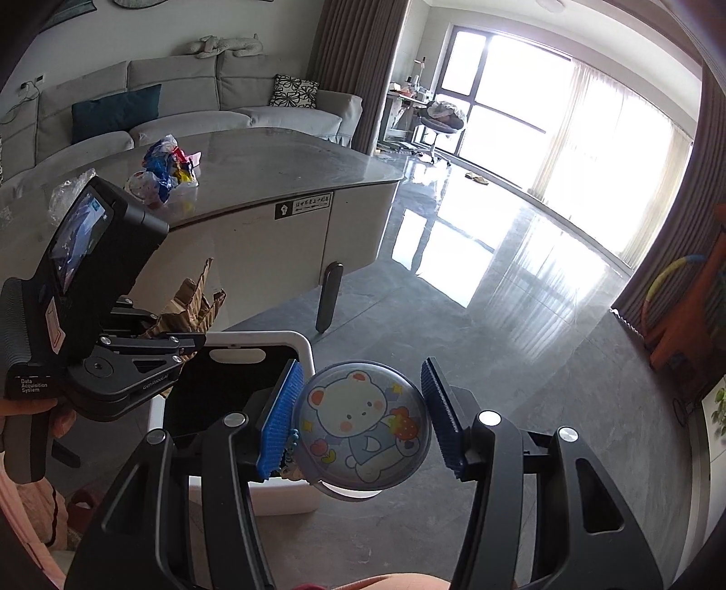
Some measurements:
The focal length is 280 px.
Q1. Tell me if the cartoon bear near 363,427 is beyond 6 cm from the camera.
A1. yes

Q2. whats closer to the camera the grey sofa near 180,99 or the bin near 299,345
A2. the bin

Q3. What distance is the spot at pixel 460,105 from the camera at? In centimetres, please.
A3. roughly 315.4 cm

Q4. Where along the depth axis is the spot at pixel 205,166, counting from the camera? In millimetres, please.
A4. roughly 457 mm

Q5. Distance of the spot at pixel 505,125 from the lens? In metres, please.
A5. roughly 2.899 m

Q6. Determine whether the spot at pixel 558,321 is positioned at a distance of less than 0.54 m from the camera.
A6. no

